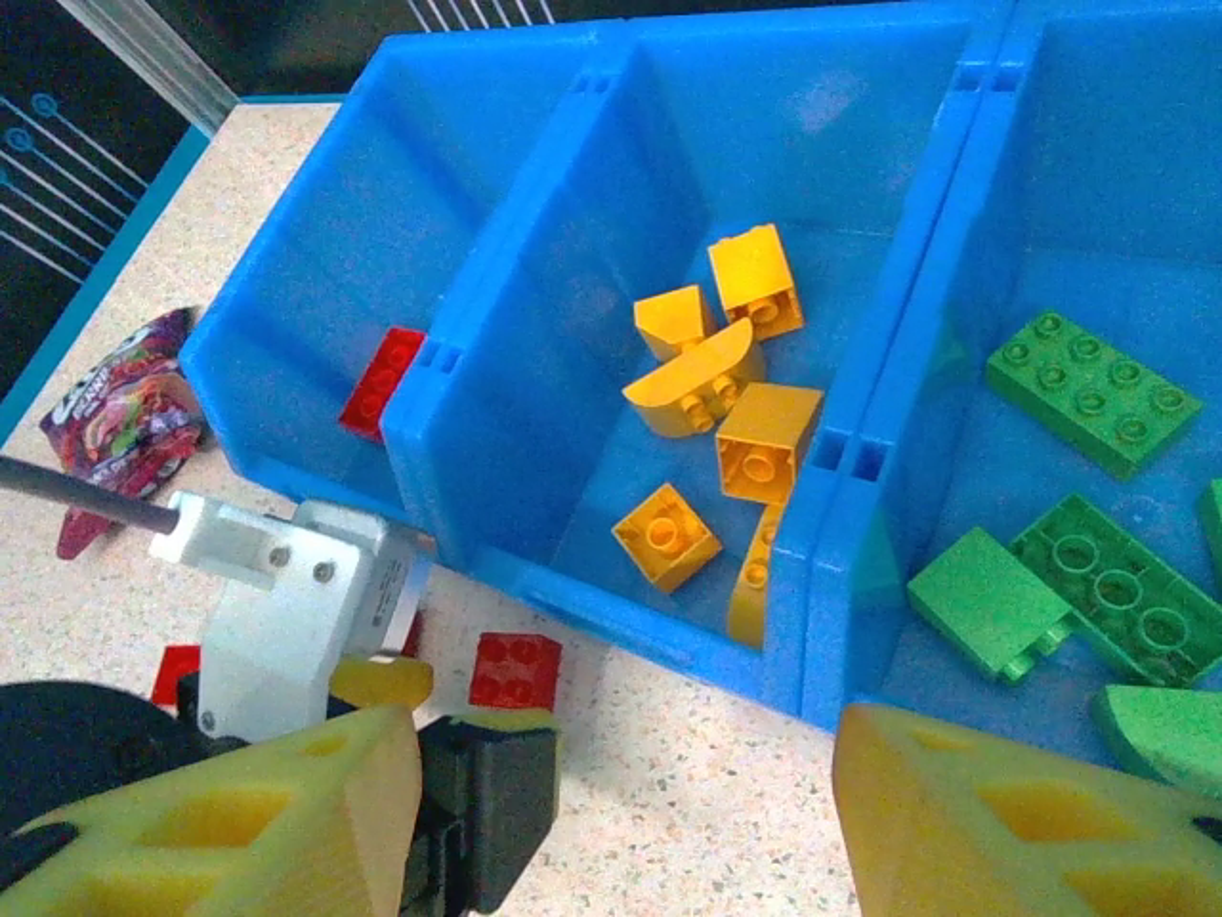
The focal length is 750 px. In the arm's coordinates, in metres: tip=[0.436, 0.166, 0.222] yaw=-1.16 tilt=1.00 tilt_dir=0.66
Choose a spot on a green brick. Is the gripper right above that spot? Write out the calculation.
Green brick: pixel (1110, 405)
Where the gripper would land: (835, 821)
Error right in the picture: about 0.117 m
Error up in the picture: about 0.129 m
Picture right, in the arm's axes = (cos(yaw), sin(yaw)) = (cos(-1.16), sin(-1.16)) = (0.399, -0.917)
Picture up, in the arm's axes = (-sin(yaw), cos(yaw)) = (0.917, 0.399)
Move = error right * picture right + error up * picture up = 0.117 * (0.399, -0.917) + 0.129 * (0.917, 0.399) = (0.165, -0.056) m
Target = tip + move = (0.436, 0.166) + (0.165, -0.056) = (0.601, 0.110) m
Length of the move = sqrt(0.165^2 + (-0.056)^2) = 0.174 m
Lined up (within 0.02 m)? 0.174 >= 0.02, so no
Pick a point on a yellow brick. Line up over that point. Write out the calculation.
Yellow brick: pixel (663, 535)
Where the gripper would land: (835, 821)
Error right in the picture: about -0.053 m
Error up in the picture: about 0.110 m
Picture right, in the arm's axes = (cos(yaw), sin(yaw)) = (cos(-1.16), sin(-1.16)) = (0.399, -0.917)
Picture up, in the arm's axes = (-sin(yaw), cos(yaw)) = (0.917, 0.399)
Move = error right * picture right + error up * picture up = -0.053 * (0.399, -0.917) + 0.110 * (0.917, 0.399) = (0.080, 0.092) m
Target = tip + move = (0.436, 0.166) + (0.080, 0.092) = (0.516, 0.258) m
Length of the move = sqrt(0.080^2 + 0.092^2) = 0.122 m
Lined up already (within 0.02 m)? 0.122 >= 0.02, so no
